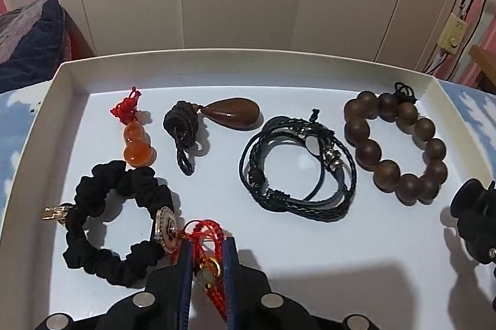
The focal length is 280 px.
Which of these two is further from the camera: the brown teardrop pendant located at (235, 113), the black scrunchie located at (110, 177)?
1: the brown teardrop pendant 2: the black scrunchie
1
Camera distance of the white tray located at (392, 262)?
1: 0.436 m 2: 0.203 m 3: 0.297 m 4: 0.138 m
4
Taking depth into account, what's the distance between the black scrunchie located at (110, 177) and the white tray located at (392, 262)?
1: 0.076 m 2: 0.115 m 3: 0.173 m
3
Before I go further, how long is the brown teardrop pendant located at (235, 113)?
1: 0.021 m 2: 0.038 m 3: 0.012 m 4: 0.068 m
2
